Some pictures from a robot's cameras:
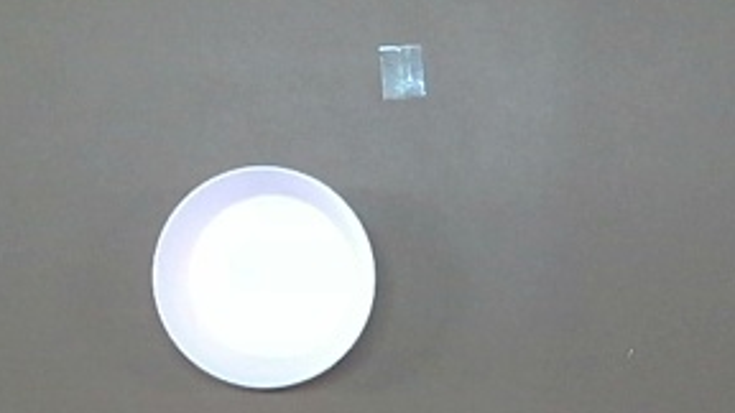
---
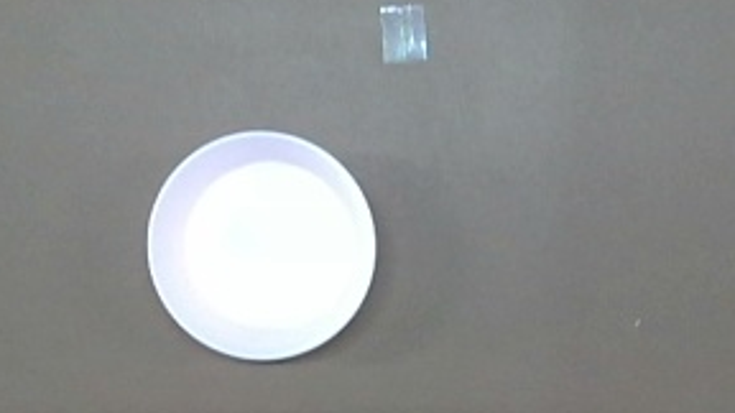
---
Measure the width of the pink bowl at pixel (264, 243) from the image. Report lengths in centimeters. ~12.5 centimetres
